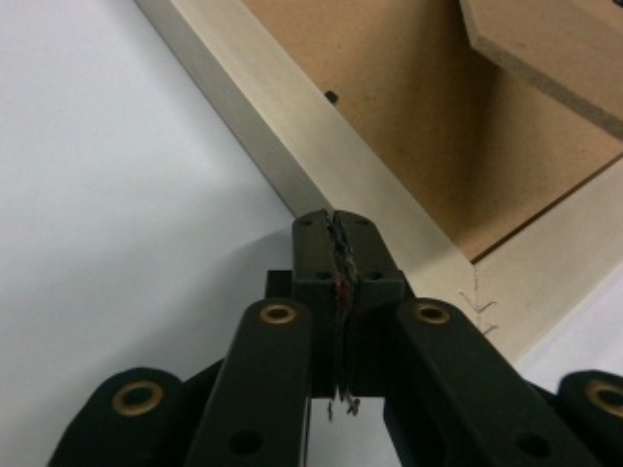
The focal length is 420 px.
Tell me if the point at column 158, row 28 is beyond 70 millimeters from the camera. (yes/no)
yes

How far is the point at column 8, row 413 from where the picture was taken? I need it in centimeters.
The point at column 8, row 413 sits about 9.4 centimeters away.

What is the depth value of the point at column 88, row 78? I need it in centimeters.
Roughly 14.5 centimeters from the viewpoint.

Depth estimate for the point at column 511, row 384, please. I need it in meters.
It's 0.056 meters away.

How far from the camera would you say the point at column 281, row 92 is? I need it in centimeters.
13.5 centimeters.

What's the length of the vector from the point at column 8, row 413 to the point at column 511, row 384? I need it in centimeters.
Looks like 10.6 centimeters.

